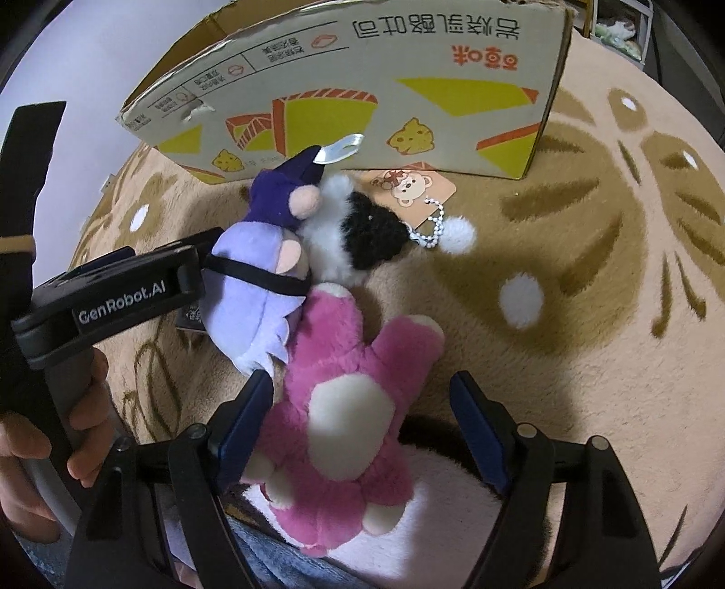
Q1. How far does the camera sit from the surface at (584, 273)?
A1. 11.3 cm

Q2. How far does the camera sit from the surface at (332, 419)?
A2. 9.4 cm

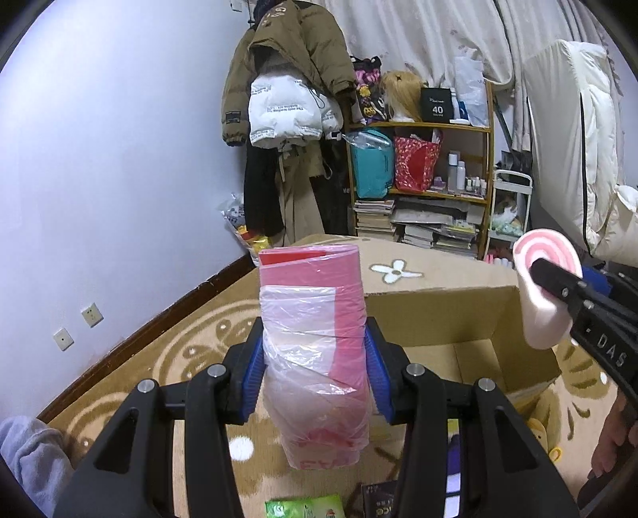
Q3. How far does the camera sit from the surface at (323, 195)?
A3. 125.2 cm

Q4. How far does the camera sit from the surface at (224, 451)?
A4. 4.6 cm

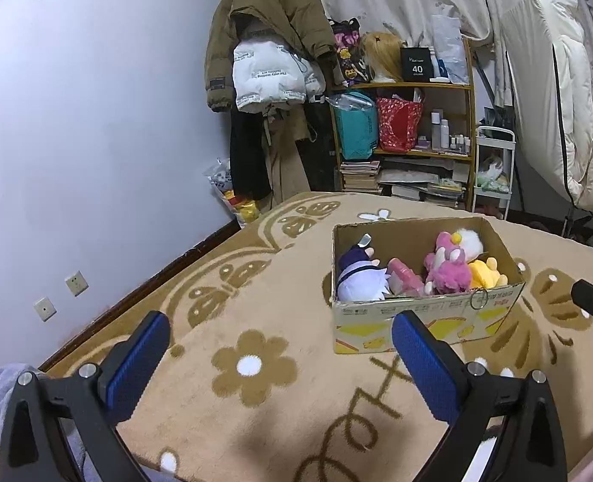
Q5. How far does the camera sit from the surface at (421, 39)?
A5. 85.5 cm

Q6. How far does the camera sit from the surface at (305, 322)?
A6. 37.7 cm

